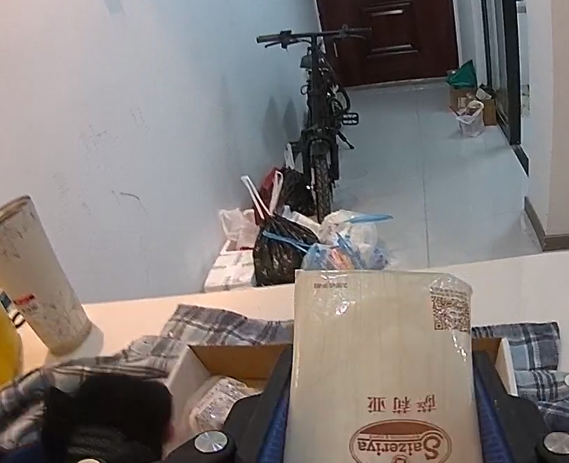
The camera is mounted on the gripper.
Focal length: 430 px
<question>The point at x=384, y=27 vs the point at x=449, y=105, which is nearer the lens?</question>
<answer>the point at x=449, y=105</answer>
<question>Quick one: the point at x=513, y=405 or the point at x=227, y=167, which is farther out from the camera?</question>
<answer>the point at x=227, y=167</answer>
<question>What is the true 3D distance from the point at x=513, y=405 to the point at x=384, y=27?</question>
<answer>roughly 4.01 m</answer>
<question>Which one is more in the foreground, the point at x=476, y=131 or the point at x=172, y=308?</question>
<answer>the point at x=172, y=308</answer>
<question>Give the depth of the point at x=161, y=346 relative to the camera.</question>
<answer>roughly 0.41 m</answer>
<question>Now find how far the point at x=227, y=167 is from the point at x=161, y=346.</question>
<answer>roughly 1.49 m</answer>
